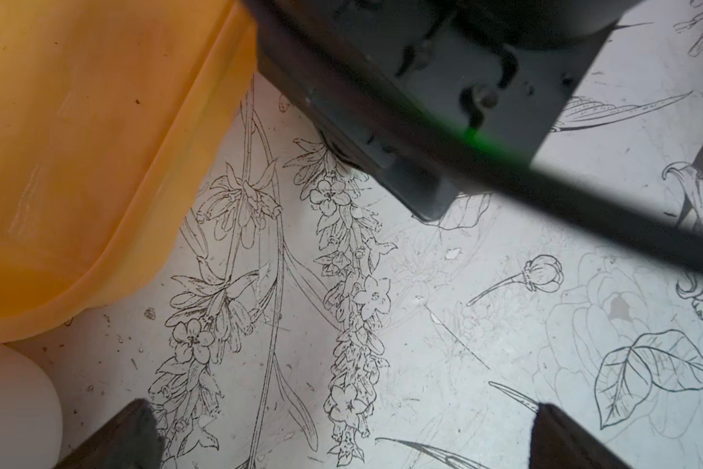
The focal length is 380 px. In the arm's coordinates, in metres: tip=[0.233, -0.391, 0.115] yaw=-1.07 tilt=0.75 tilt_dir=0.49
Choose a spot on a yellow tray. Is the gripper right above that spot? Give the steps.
Yellow tray: pixel (34, 65)
Where the gripper would land: (344, 372)
Gap right in the picture ≈ -0.179 m
Gap up in the picture ≈ 0.158 m
Picture right, in the arm's axes = (cos(yaw), sin(yaw)) = (cos(-1.07), sin(-1.07)) = (0.480, -0.877)
Picture up, in the arm's axes = (-sin(yaw), cos(yaw)) = (0.877, 0.480)
Move = gap right · picture right + gap up · picture up = -0.179 · (0.480, -0.877) + 0.158 · (0.877, 0.480) = (0.053, 0.233) m
Goal = tip + move = (0.233, -0.391) + (0.053, 0.233) = (0.286, -0.158) m
Distance to move = √(0.053² + 0.233²) = 0.239 m
Lined up (within 0.02 m)? 0.239 ≥ 0.02, so no
